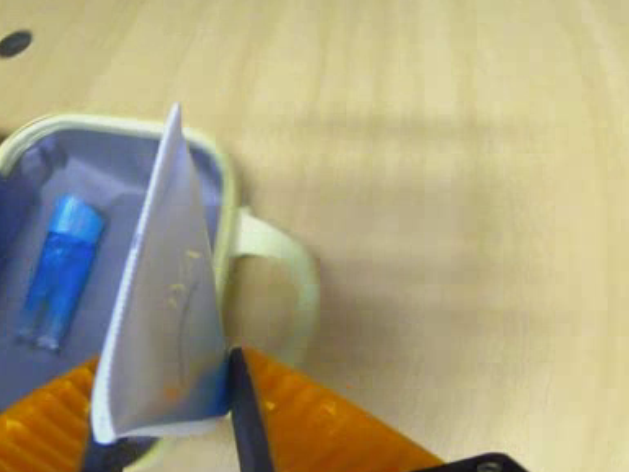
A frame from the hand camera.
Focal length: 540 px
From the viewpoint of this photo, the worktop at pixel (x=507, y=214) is 40.1cm away.
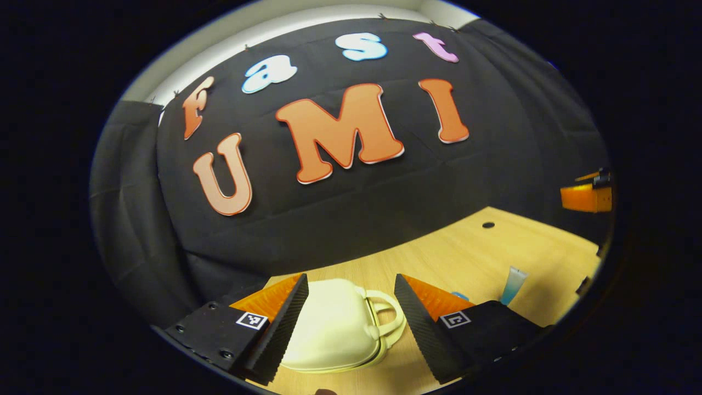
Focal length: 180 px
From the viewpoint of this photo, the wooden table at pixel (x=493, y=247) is 37.2cm away.
